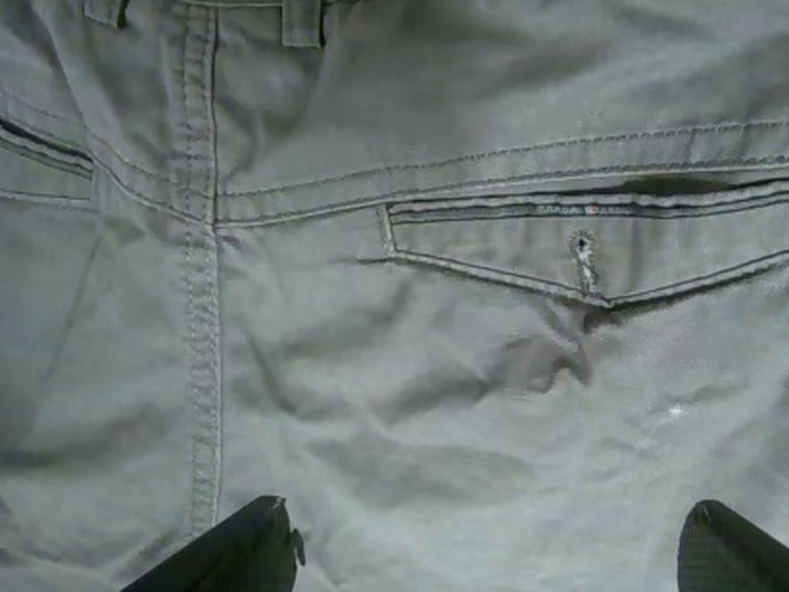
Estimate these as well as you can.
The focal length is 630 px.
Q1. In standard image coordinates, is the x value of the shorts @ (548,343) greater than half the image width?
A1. yes

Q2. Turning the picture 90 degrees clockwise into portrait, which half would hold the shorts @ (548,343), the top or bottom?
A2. bottom

